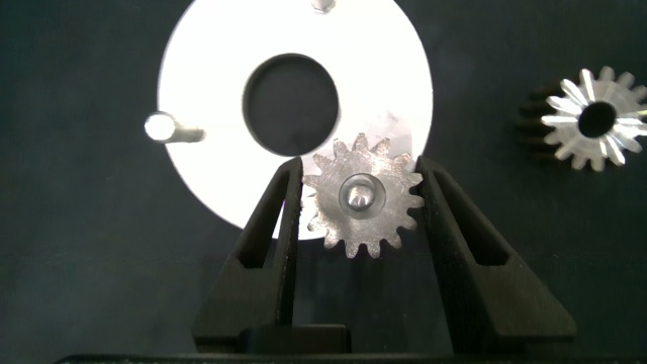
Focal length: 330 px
- Depth comparison between the surface at 188,226 and the surface at 352,15: which is farther?
- The surface at 188,226, by depth.
- Find the depth of the surface at 191,341.
- It's 195 millimeters away.
- Range to the surface at 340,280?
- Looks like 180 millimeters.
- Distance of the surface at 354,26 from camera < 300 millimeters? Return a boolean.
- True
- Depth estimate for the surface at 586,239, please.
- About 163 millimeters from the camera.
